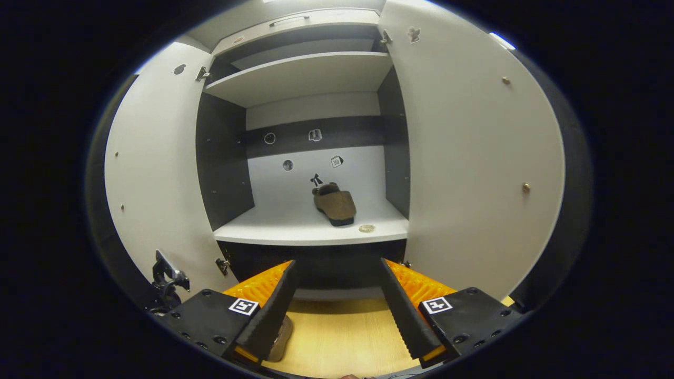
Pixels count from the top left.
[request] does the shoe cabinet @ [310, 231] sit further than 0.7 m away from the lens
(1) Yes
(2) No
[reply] 2
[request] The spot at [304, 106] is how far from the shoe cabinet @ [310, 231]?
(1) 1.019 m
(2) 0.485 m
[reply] 2
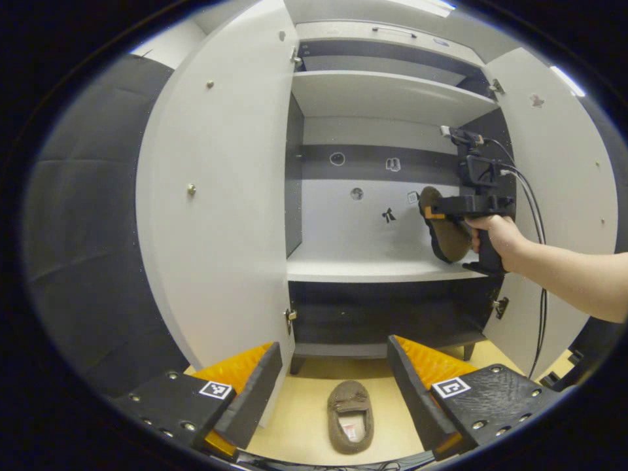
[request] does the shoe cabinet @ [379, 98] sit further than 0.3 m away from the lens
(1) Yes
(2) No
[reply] 1
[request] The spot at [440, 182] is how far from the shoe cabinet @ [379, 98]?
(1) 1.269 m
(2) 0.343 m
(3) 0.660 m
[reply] 2
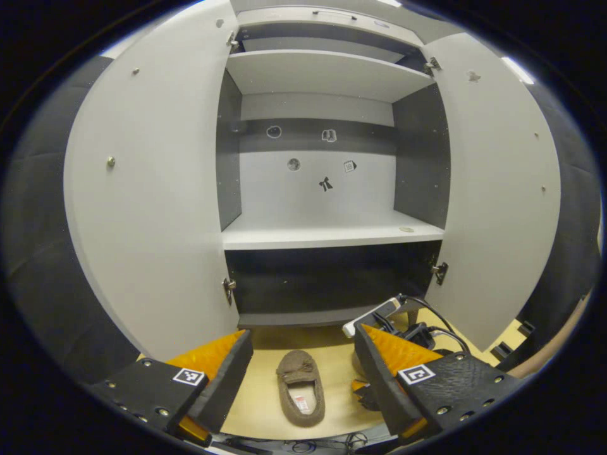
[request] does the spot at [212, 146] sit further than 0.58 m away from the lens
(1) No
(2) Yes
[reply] 1
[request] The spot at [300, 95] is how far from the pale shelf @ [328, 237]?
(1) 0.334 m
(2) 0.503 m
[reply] 2
